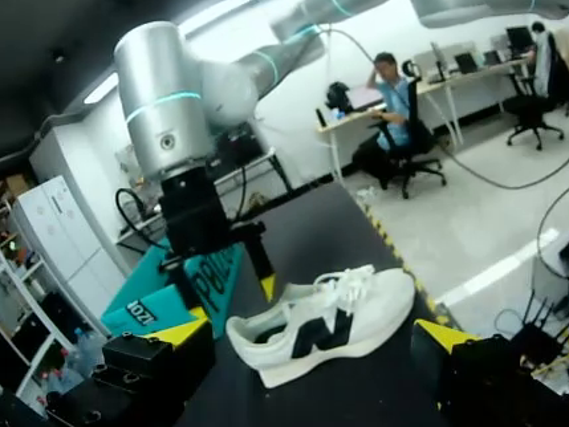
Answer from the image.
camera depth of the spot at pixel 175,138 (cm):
27
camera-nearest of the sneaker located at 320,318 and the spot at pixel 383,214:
sneaker located at 320,318
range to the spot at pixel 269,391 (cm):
37
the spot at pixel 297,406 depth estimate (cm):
33
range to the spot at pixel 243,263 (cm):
82
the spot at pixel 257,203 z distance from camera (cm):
304
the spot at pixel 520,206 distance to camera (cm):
141
